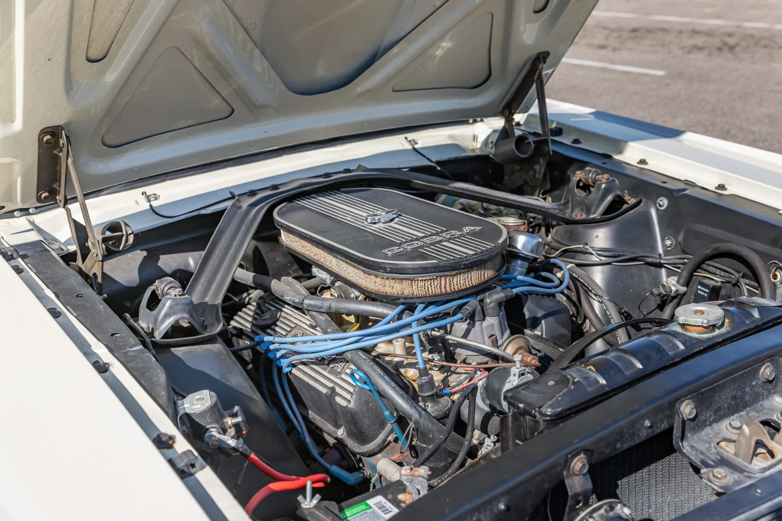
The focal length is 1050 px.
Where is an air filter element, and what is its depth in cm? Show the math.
Location: (393, 243)
Endpoints: (274, 221), (503, 263)
Span in pixels = √((503 - 274)² + (263 - 221)²) = 233 px
True span ≈ 32.1 cm
Depth = focal length · true span / span in pixels = 1050 · 32.1 / 233 = 144.7 cm
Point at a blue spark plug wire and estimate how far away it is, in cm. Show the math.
Location: (306, 434)
Endpoints: (271, 372), (348, 484)
Span in pixels = √((348 - 271)² + (484 - 372)²) = 136 px
True span ≈ 18.7 cm
Depth = focal length · true span / span in pixels = 1050 · 18.7 / 136 = 144.4 cm
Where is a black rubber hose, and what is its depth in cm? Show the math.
Location: (385, 382)
Endpoints: (284, 280), (458, 450)
Span in pixels = √((458 - 284)² + (450 - 280)²) = 243 px
True span ≈ 31.6 cm
Depth = focal length · true span / span in pixels = 1050 · 31.6 / 243 = 136.5 cm
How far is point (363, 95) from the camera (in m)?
1.79
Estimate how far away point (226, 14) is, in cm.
150.4
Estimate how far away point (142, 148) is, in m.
1.62
